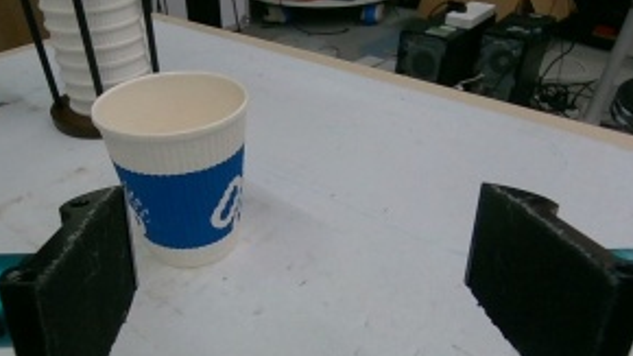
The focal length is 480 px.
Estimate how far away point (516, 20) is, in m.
1.64
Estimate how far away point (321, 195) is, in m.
0.33
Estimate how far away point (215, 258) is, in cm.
27.8
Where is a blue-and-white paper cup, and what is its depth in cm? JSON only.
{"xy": [169, 116], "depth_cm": 27.5}
